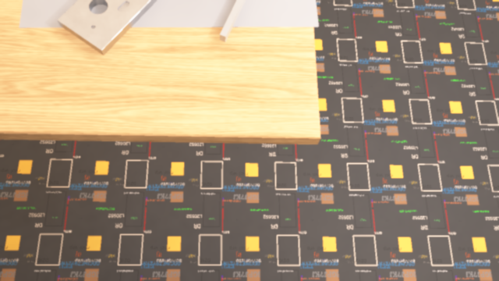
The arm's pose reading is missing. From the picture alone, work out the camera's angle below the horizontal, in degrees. 68 degrees
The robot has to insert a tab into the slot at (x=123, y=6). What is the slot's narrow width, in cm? 1 centimetre
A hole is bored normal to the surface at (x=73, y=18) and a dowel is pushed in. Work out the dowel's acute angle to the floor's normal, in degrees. 0 degrees
